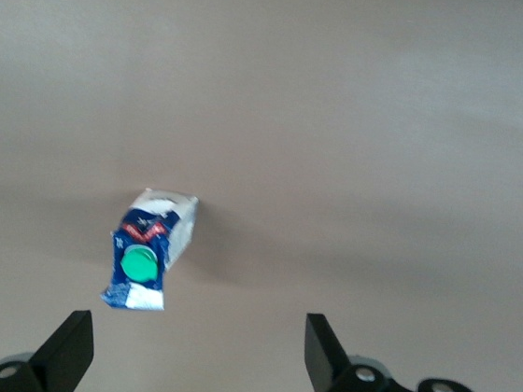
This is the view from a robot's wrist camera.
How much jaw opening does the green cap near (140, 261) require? 3.5 cm
